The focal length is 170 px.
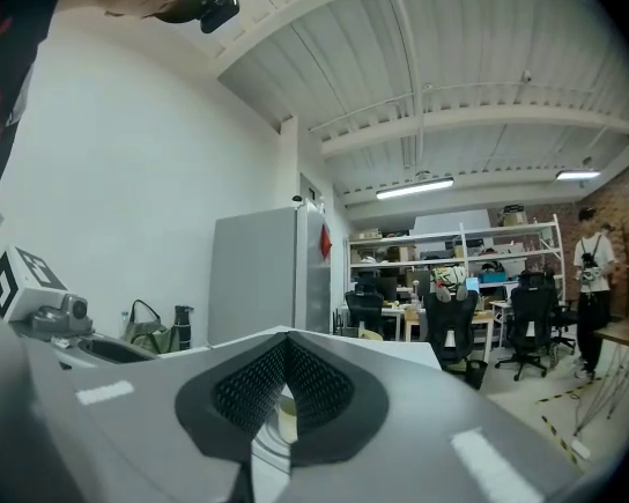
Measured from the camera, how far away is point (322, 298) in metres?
0.873

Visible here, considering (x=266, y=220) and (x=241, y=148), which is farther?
(x=241, y=148)

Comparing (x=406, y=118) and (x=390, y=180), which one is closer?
(x=406, y=118)

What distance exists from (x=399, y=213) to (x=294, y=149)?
2647 mm

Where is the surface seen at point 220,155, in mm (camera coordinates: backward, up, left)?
(-1036, 690, 655)

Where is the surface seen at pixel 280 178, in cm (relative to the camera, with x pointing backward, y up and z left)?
(-159.1, 70.8, 31.9)

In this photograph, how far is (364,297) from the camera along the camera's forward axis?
209.7 centimetres

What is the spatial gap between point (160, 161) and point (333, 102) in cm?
172.6

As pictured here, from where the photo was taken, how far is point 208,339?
30.75 inches

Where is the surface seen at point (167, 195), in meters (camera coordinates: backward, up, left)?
(-0.718, 0.301, 0.783)

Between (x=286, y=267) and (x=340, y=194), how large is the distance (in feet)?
10.425

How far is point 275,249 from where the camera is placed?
29.38 inches

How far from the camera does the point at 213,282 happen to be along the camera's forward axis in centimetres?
82.5

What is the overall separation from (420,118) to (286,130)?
1.425m

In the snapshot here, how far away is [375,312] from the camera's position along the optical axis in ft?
6.649

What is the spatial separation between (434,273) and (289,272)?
4.859ft

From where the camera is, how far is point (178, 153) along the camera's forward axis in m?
0.762

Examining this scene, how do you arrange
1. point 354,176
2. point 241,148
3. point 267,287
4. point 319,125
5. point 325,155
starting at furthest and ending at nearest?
point 354,176 > point 325,155 > point 319,125 > point 241,148 > point 267,287

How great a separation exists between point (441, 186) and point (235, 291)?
2.899 metres

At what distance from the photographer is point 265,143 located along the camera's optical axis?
1.485m

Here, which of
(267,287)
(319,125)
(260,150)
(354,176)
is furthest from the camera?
(354,176)

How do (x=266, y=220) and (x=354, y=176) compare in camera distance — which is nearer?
(x=266, y=220)

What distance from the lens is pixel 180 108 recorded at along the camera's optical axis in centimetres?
73.1
